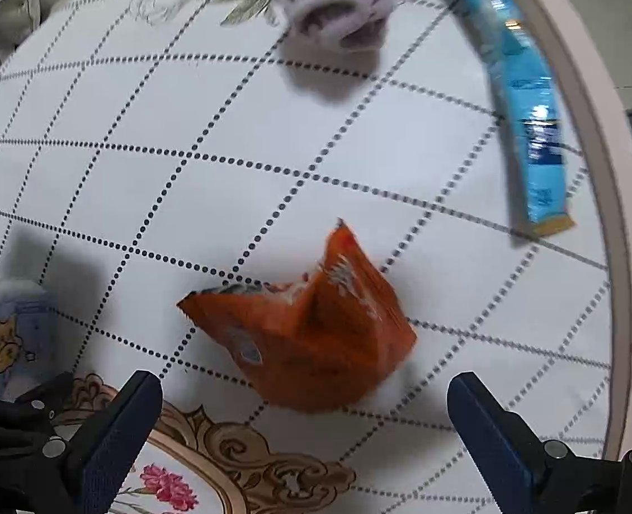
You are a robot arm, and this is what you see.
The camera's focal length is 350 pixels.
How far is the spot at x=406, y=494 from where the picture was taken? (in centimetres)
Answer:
17.7 centimetres.
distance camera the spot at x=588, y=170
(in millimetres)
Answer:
146 millimetres.
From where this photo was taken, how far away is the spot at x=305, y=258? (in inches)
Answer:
6.6 inches.
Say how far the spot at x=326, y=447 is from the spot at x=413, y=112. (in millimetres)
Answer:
187 millimetres.
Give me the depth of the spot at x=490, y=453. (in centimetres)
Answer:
7.3 centimetres.
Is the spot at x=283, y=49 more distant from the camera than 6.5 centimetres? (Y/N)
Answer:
Y.
